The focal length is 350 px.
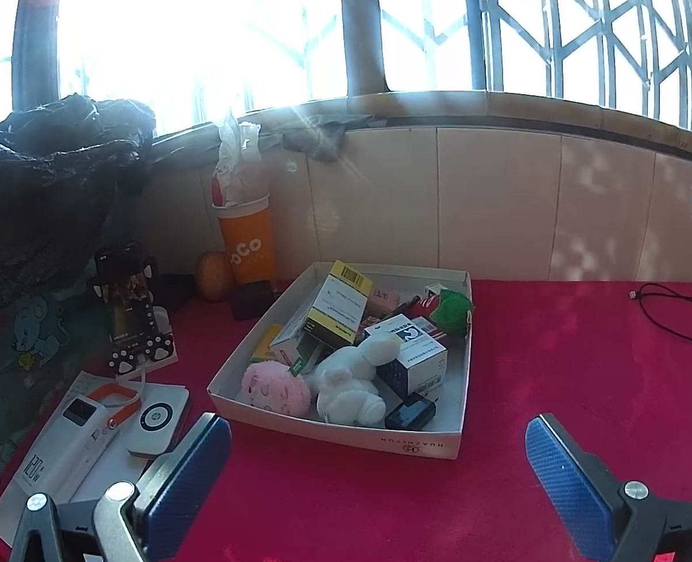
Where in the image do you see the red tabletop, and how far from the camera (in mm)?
(583,382), 325 mm

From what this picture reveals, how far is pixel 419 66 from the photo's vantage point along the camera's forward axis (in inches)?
23.00

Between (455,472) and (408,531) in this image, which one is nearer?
(408,531)

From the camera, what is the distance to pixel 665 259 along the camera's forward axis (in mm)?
470

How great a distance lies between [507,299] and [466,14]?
55.2 centimetres

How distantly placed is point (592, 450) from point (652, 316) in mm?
316

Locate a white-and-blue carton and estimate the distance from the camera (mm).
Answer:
(417, 350), 342 mm

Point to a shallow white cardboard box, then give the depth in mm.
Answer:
(336, 433), 291 mm

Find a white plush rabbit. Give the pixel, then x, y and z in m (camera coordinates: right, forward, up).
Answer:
[351,382], at (0.004, 0.307, -0.090)

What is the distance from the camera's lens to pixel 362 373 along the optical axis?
328 mm

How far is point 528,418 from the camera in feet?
0.98

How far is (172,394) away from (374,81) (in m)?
0.58

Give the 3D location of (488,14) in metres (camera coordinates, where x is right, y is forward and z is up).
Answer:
(0.265, 0.517, 0.545)

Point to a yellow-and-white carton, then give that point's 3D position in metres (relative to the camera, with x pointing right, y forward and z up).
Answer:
(339, 304), at (-0.007, 0.396, -0.026)

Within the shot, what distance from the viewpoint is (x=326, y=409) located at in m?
0.30

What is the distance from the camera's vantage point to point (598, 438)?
254mm

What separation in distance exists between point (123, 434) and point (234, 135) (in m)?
0.40

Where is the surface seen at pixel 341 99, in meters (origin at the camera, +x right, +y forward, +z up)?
(-0.011, 0.508, 0.288)

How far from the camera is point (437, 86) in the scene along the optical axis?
1.956ft

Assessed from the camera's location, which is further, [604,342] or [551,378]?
[604,342]

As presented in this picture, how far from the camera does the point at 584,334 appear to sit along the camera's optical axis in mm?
397

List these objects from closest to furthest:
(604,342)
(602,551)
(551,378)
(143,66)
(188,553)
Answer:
(602,551)
(188,553)
(551,378)
(604,342)
(143,66)

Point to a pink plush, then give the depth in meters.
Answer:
(276, 390), 0.309 meters
